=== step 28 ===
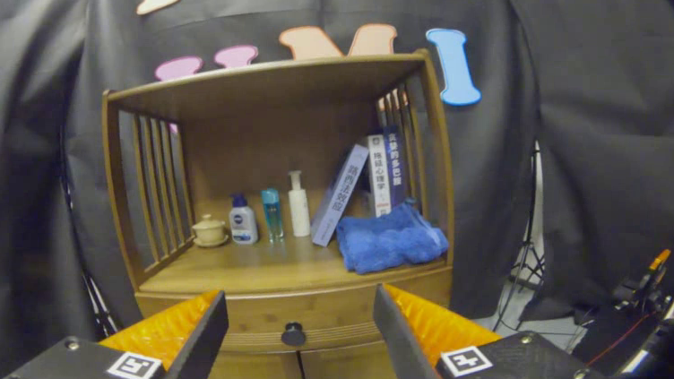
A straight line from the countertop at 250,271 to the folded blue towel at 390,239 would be 10.0 inches long.
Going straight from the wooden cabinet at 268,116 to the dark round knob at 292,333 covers 23.3 inches.
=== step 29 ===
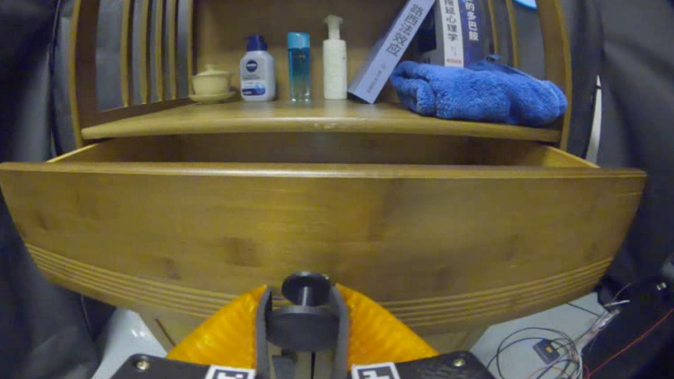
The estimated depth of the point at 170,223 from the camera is 5.9 inches.
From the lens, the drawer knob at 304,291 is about 5.9 inches away.
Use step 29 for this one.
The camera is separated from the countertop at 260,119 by 9.3 inches.
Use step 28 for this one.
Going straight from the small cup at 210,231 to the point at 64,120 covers 23.7 inches.
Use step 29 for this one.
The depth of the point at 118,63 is 18.4 inches.
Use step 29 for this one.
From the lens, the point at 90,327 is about 18.8 inches away.
